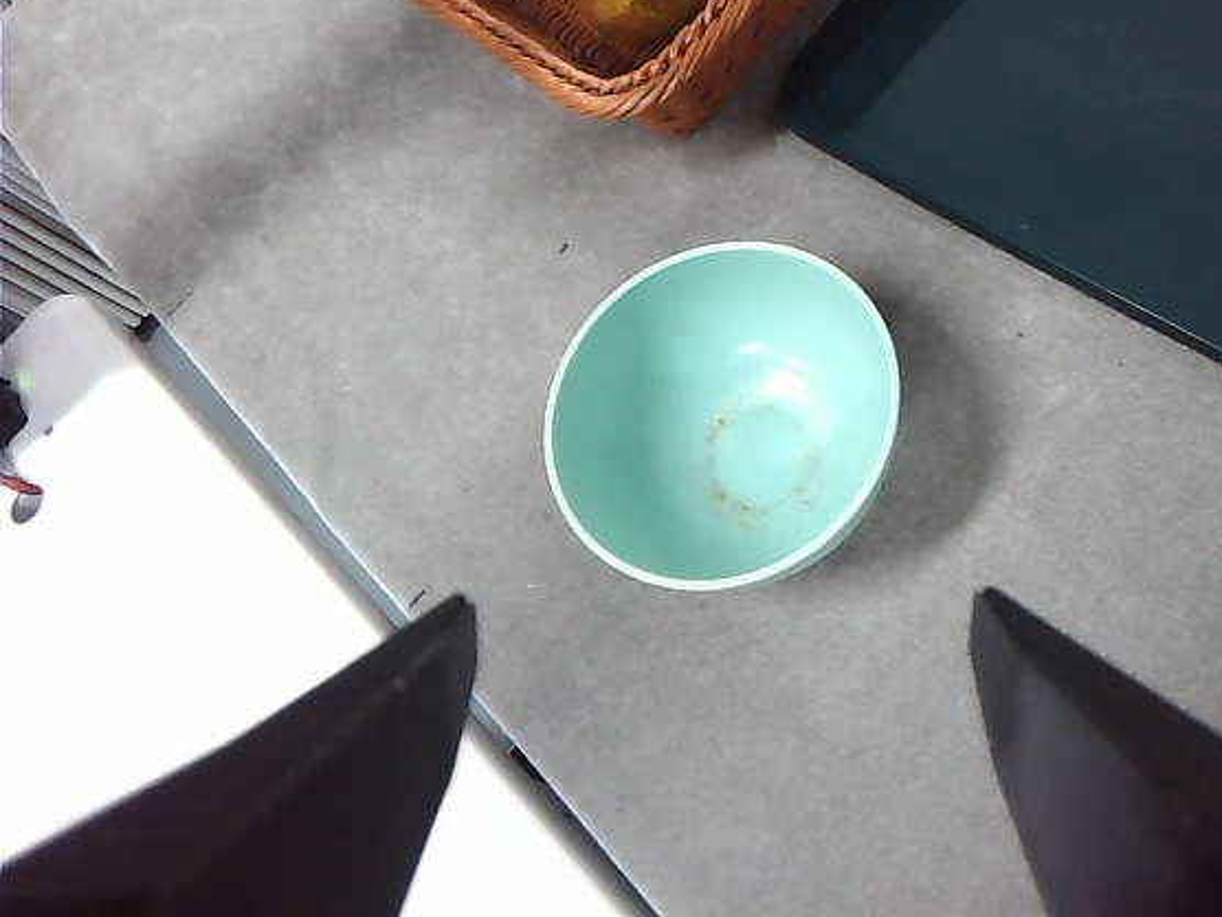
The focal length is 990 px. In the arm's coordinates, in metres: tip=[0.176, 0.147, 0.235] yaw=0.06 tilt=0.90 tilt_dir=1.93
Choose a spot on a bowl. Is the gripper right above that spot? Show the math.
Bowl: at (726, 414)
Where the gripper would land: (960, 792)
Gap right in the picture: about -0.072 m
Gap up in the picture: about 0.133 m
Picture right, in the arm's axes = (cos(yaw), sin(yaw)) = (cos(0.06), sin(0.06)) = (0.998, 0.060)
Picture up, in the arm's axes = (-sin(yaw), cos(yaw)) = (-0.060, 0.998)
Move = gap right * picture right + gap up * picture up = -0.072 * (0.998, 0.060) + 0.133 * (-0.060, 0.998) = (-0.080, 0.128) m
Goal = tip + move = (0.176, 0.147) + (-0.080, 0.128) = (0.096, 0.275) m
Distance to move = sqrt((-0.080)^2 + 0.128^2) = 0.151 m
Lined up (within 0.02 m)? 0.151 >= 0.02, so no
